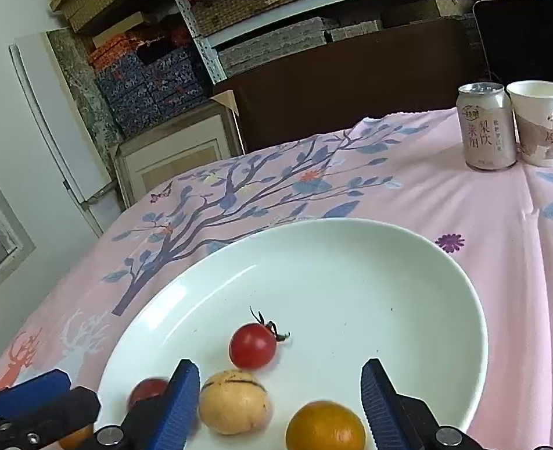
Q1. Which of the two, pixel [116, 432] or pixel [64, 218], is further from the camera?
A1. Pixel [64, 218] is the more distant one.

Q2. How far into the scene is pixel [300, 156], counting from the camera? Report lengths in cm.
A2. About 56 cm from the camera.

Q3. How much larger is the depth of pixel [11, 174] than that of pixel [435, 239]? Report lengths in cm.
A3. by 84 cm

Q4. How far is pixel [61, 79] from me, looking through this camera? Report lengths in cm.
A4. The depth is 131 cm.

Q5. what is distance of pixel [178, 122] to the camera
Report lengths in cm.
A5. Pixel [178, 122] sits about 132 cm away.

